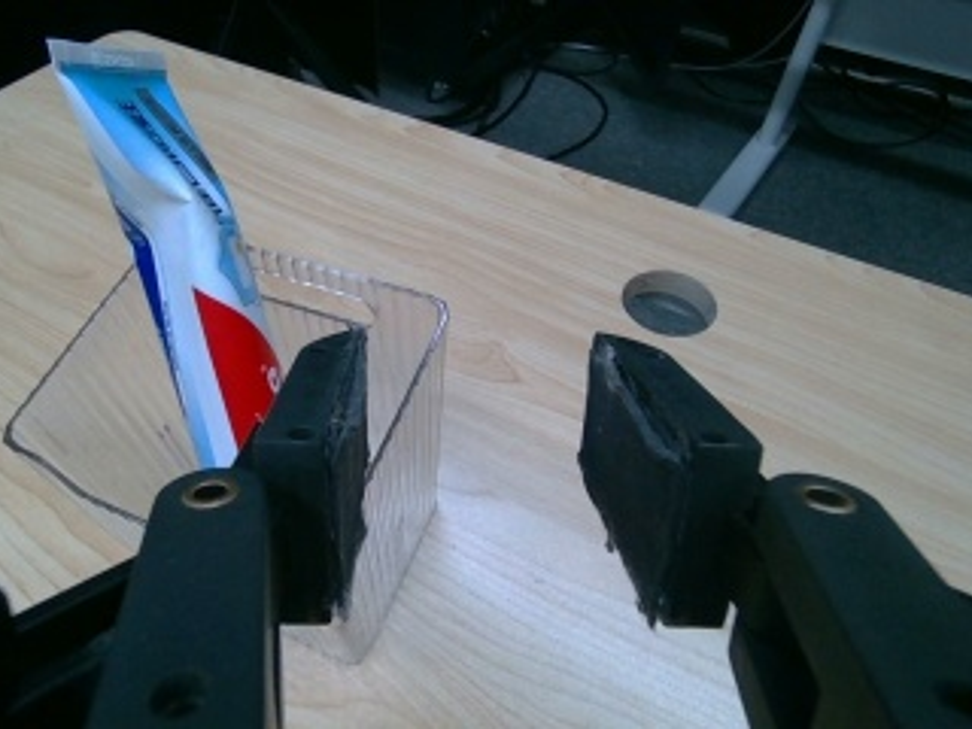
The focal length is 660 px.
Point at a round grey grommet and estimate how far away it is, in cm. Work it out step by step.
Position in the image: (666, 302)
Endpoints: (624, 303), (715, 303)
Apparent size = 715 - 624 = 91 px
Physical size ≈ 4.8 cm
Distance = focal length · physical size / apparent size = 660 · 4.8 / 91 = 34.8 cm
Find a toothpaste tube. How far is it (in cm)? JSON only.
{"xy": [180, 259], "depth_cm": 19.6}
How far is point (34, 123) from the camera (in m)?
0.501
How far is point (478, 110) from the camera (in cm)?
165.3
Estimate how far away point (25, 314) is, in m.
0.372
